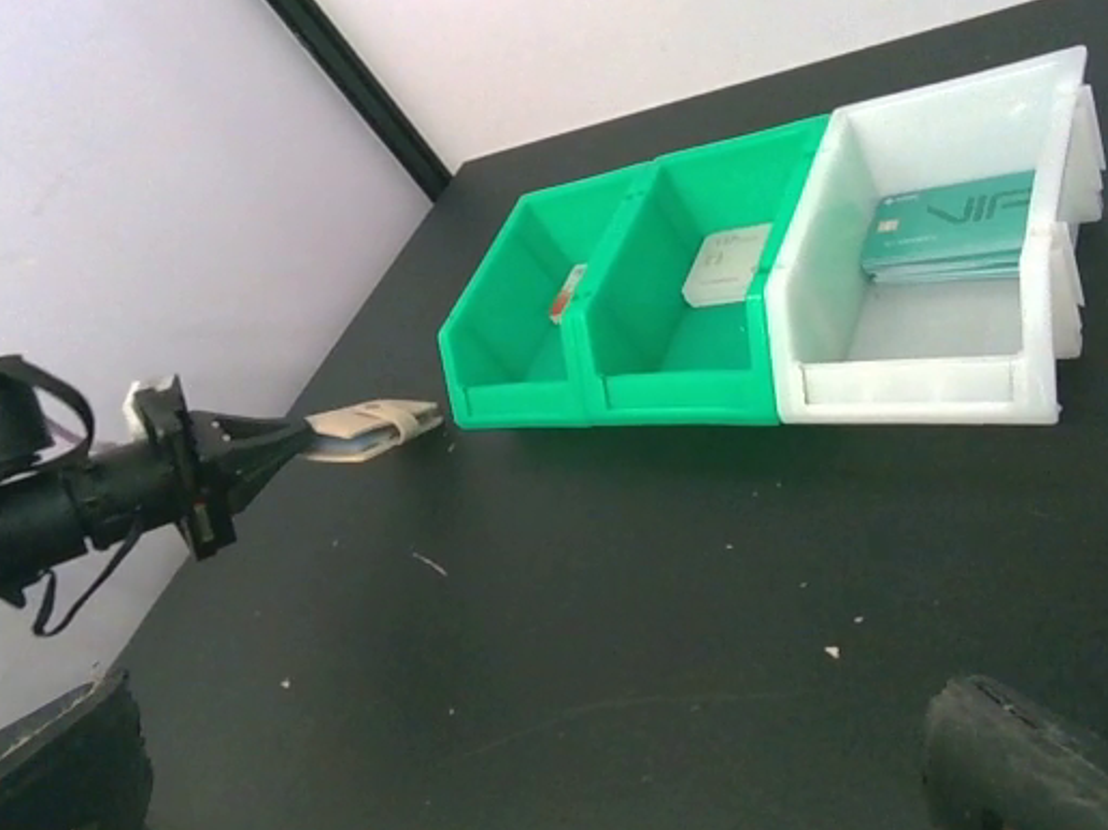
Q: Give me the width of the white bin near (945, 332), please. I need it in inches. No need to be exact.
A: About 5 inches.
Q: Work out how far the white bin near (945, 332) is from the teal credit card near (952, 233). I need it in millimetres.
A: About 59 millimetres.
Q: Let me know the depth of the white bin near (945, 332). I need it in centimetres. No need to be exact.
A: About 43 centimetres.
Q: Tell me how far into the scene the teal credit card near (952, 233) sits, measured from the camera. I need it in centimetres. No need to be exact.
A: About 45 centimetres.
